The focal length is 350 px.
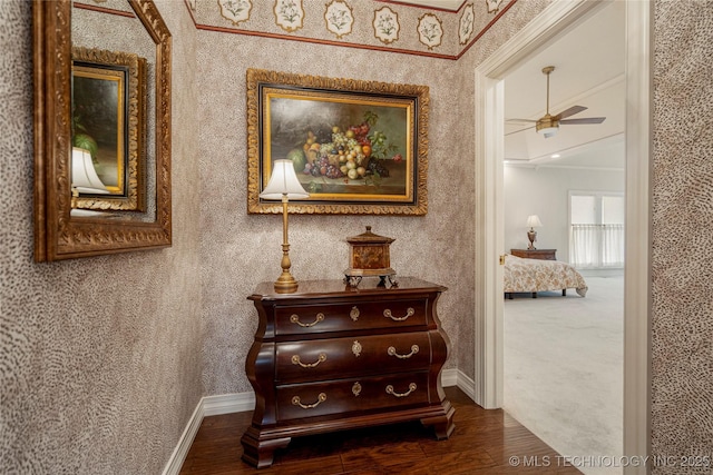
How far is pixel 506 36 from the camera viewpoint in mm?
2045

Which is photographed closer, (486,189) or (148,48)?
(148,48)

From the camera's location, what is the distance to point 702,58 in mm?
1071

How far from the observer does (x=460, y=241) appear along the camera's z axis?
2.57 m

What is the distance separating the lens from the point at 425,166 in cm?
249

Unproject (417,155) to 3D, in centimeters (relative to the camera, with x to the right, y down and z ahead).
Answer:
(43, -59, 247)

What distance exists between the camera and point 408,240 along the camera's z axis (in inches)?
99.2

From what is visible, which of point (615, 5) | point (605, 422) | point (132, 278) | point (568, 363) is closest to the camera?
point (132, 278)

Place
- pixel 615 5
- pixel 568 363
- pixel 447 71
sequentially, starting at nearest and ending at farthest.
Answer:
pixel 615 5 < pixel 447 71 < pixel 568 363

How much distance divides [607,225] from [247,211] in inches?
372

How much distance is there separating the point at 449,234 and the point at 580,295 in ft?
16.1

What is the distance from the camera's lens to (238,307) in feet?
7.50

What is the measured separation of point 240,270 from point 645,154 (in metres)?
2.14

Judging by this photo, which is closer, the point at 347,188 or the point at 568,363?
the point at 347,188

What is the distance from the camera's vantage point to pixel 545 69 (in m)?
3.76

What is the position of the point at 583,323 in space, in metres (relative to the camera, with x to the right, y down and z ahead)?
(2.93, 1.11, 4.46)

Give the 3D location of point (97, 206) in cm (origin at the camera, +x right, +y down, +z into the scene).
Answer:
(-71, -9, 95)

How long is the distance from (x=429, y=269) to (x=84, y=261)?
208 centimetres

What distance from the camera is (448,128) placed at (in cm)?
258

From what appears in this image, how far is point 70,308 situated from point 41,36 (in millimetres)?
616

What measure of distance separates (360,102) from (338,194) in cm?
65

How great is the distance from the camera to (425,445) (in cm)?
190

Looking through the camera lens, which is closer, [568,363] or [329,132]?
[329,132]
